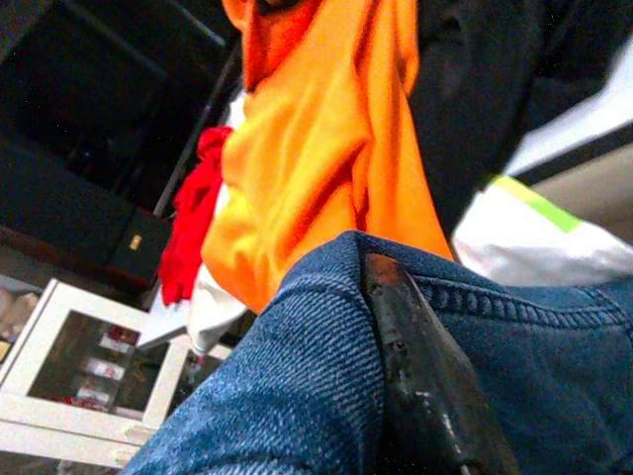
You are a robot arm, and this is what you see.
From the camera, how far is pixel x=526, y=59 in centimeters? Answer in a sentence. The distance from the camera to pixel x=526, y=59 is 19.5 centimetres.
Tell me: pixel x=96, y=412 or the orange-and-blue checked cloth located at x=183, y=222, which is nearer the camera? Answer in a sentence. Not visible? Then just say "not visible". not visible
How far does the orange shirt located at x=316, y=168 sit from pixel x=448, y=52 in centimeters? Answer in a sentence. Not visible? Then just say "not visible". From pixel x=448, y=52 to the orange shirt located at x=316, y=168 it is 9.6 centimetres.
